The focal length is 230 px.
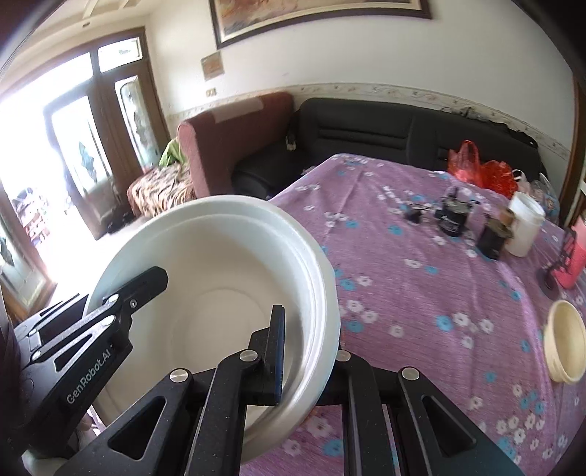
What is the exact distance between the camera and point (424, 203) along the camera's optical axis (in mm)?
431

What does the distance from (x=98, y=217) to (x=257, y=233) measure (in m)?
3.184

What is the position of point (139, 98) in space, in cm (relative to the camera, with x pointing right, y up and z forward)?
(-205.0, 210.7, 200.5)

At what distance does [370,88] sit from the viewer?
124.2cm

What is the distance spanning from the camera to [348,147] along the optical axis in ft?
4.388

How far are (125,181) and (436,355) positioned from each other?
3371mm

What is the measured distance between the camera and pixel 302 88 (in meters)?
1.511

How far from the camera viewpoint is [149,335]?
13.4cm

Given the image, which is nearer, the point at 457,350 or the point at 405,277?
the point at 457,350

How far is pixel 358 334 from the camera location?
0.251m

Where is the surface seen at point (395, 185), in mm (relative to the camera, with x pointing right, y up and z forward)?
(264, 168, 499)

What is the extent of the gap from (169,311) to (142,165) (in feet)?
10.961

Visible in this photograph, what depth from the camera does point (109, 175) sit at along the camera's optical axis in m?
2.123

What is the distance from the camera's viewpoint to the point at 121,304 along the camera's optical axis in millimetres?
98

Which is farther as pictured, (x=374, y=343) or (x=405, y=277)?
(x=405, y=277)

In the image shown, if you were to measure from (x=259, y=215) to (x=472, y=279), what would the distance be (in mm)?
347

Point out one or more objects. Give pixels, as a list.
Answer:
- cream bowl (564,344)

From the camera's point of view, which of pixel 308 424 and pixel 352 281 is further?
pixel 352 281
